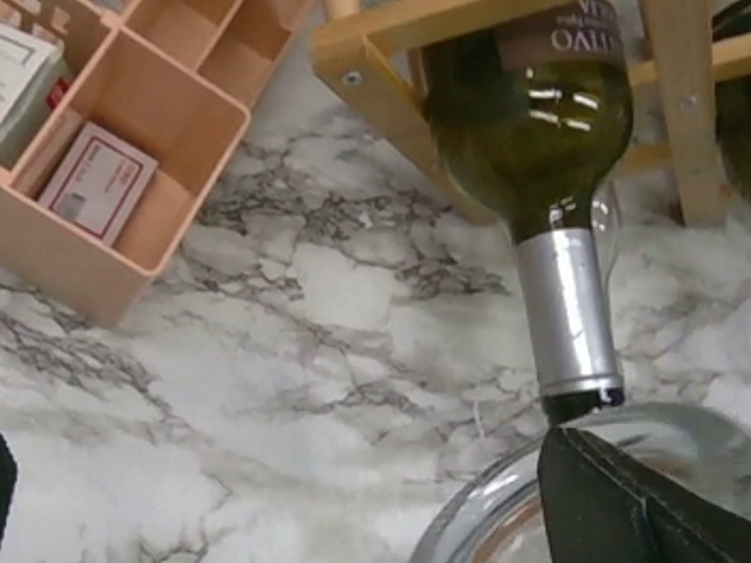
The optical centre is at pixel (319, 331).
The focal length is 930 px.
Q: Give three numbers, x, y, z, in m: the position of the wine bottle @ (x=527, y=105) relative to the camera, with axes x right, y down, z forward.
A: (0.072, -0.078, 0.319)
